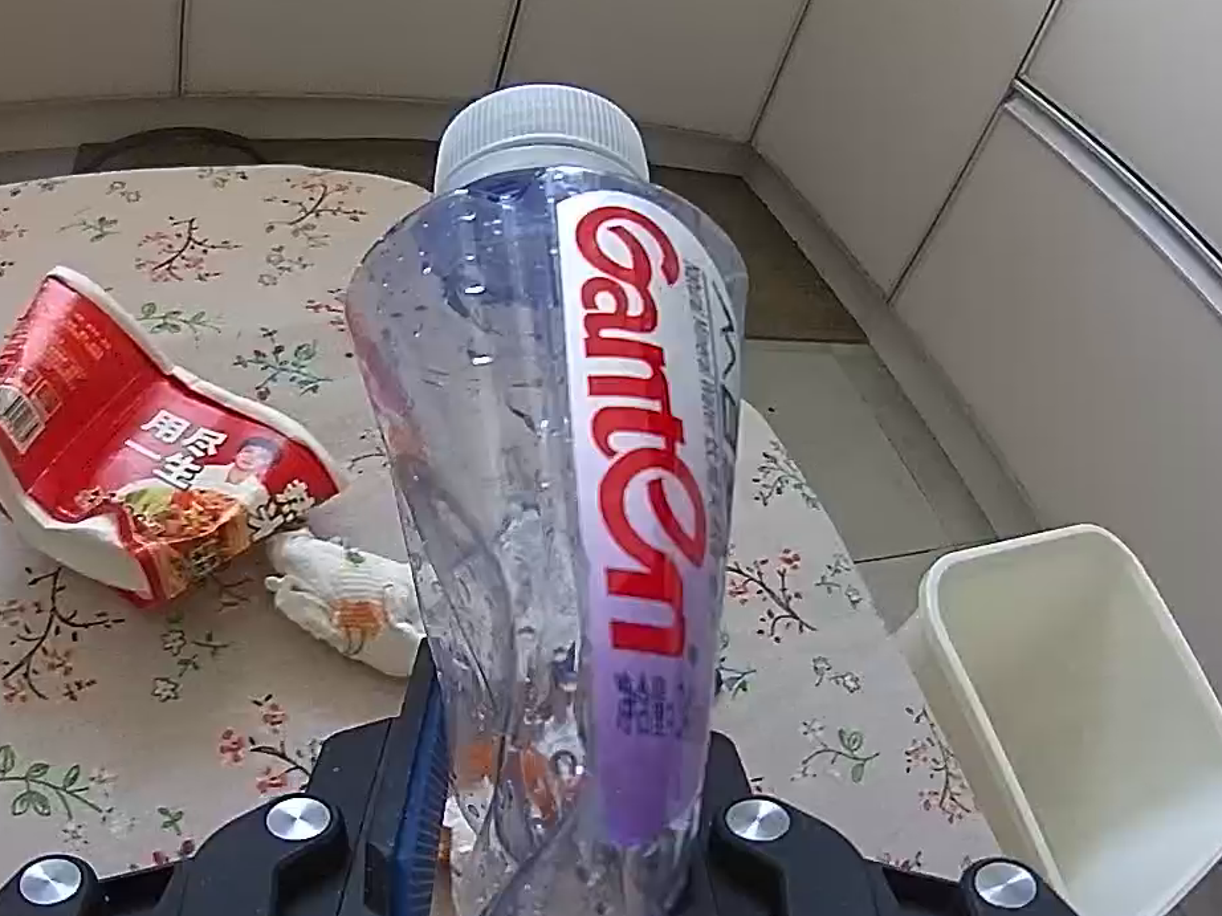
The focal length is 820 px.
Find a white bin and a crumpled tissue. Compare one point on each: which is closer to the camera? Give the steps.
White bin: at (1086, 728), depth ≈ 45.1 cm
Crumpled tissue: at (343, 602), depth ≈ 26.1 cm
Comparison: 26.1 < 45.1
Answer: crumpled tissue
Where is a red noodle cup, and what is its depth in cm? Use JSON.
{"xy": [125, 450], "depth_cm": 26.7}
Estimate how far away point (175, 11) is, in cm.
76.9
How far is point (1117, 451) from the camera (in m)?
0.623
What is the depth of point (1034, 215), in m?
0.689
